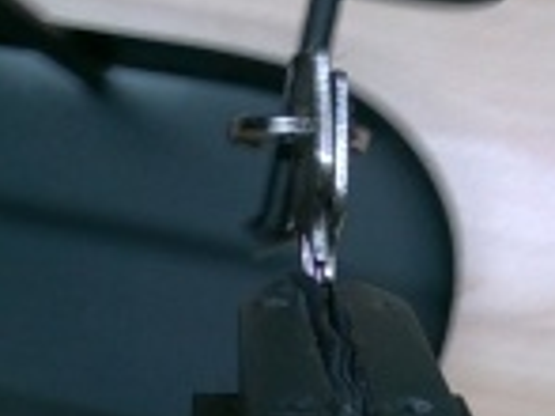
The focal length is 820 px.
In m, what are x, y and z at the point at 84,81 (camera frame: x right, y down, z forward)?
(-0.073, -0.047, 0.316)

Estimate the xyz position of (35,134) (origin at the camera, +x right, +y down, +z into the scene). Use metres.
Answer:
(-0.093, -0.028, 0.317)

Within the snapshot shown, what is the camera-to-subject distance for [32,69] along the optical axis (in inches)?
12.61

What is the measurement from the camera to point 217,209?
308 mm

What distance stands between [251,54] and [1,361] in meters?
0.15

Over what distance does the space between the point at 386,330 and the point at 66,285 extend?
0.23m

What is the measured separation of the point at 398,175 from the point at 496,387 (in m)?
0.09

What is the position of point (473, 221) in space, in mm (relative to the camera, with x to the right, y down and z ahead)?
(71, 5, 303)

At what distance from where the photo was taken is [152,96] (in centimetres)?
31.5

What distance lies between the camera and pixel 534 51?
0.31m

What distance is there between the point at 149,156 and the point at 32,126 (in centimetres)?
4.8

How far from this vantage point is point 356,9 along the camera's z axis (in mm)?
316

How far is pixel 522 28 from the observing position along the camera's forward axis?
31.0 centimetres

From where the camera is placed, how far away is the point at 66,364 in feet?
1.01

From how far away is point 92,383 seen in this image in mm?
306

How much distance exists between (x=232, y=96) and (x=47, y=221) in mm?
85

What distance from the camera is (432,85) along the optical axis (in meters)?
0.31

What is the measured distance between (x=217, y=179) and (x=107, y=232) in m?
0.05
